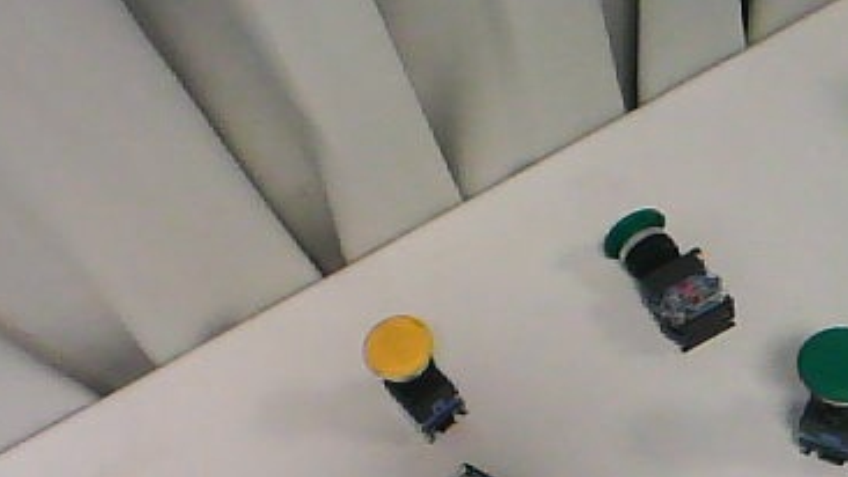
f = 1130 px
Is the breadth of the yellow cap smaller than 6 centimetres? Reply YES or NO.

YES.

